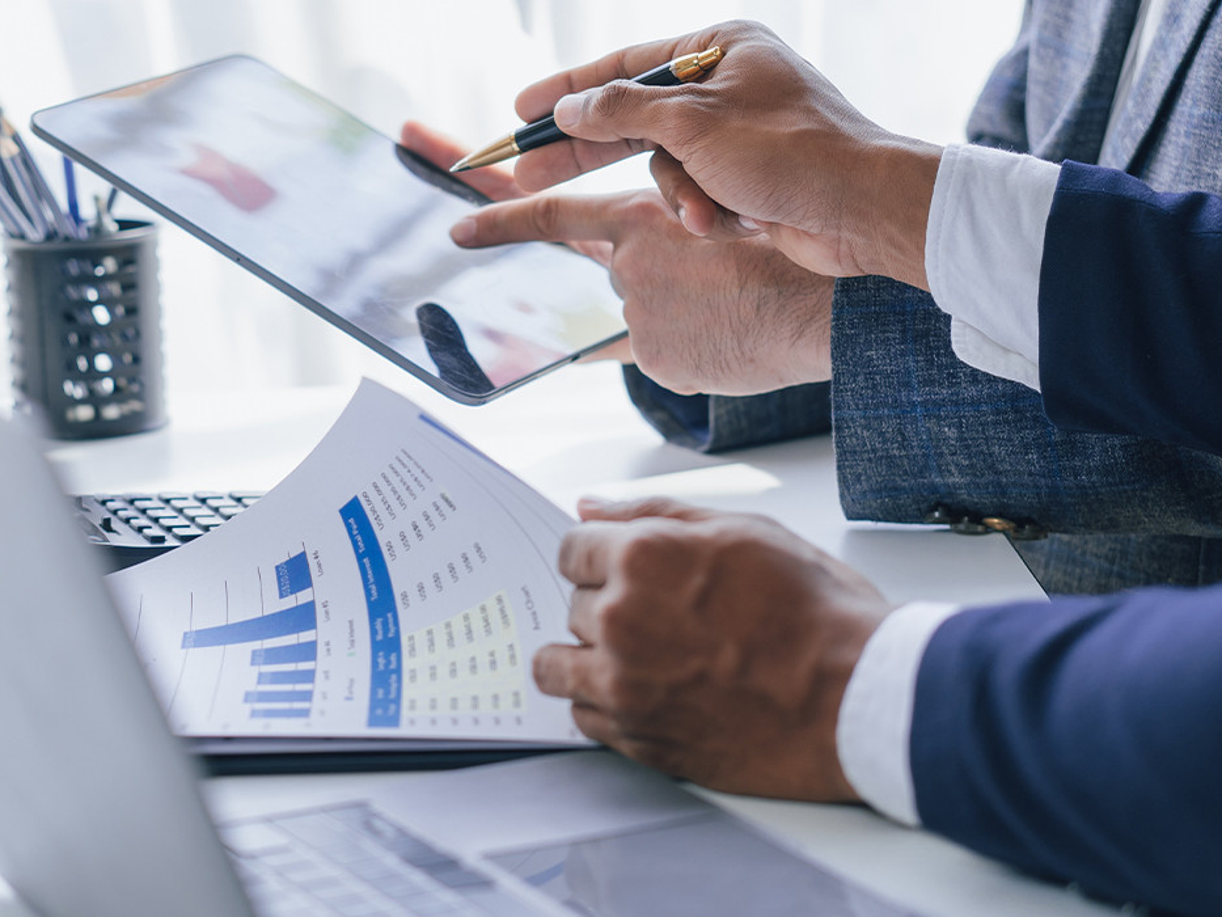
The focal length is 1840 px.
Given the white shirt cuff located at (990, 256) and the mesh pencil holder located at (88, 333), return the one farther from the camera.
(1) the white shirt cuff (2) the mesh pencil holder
(2)
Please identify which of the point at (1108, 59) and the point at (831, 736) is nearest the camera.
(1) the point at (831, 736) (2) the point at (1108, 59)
(1)
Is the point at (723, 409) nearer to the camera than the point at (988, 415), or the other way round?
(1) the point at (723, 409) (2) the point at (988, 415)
(2)
